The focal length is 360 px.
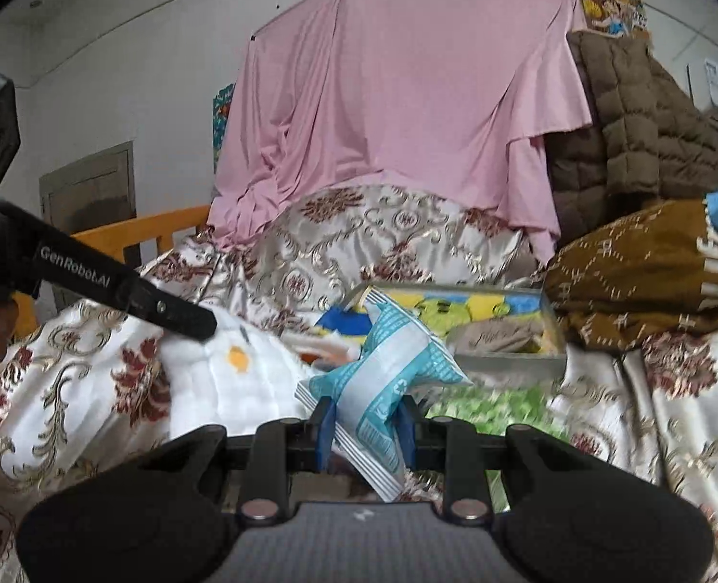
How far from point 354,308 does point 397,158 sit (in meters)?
0.624

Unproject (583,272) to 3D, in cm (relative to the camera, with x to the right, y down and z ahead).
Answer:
(34.9, -3.7, 47.7)

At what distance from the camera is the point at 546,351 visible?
15.80 inches

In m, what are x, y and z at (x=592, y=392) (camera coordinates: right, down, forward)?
(0.261, 0.108, 0.324)

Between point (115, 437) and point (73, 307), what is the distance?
28.3cm

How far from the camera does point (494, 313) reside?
56.9 cm

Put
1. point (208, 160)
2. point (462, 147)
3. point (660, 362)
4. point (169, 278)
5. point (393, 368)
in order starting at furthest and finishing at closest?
point (208, 160)
point (462, 147)
point (169, 278)
point (660, 362)
point (393, 368)

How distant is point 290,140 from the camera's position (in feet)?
3.615

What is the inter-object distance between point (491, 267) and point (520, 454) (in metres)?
0.648

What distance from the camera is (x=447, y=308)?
1.982 feet

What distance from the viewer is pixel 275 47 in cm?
105.7

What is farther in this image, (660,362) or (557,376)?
(557,376)

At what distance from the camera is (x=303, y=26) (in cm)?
102.3

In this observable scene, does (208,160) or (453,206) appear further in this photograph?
(208,160)

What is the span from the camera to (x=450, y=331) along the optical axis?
0.499 meters

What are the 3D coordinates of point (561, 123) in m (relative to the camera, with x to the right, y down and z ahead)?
(0.474, -0.411, 0.682)

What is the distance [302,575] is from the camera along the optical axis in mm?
38

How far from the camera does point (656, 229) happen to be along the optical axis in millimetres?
393

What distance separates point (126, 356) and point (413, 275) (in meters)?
0.510

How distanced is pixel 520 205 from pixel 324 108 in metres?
0.715

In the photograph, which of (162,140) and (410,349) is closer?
(410,349)

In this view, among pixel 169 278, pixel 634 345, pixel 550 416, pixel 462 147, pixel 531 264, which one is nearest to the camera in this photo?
pixel 550 416

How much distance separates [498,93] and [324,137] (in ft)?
1.937
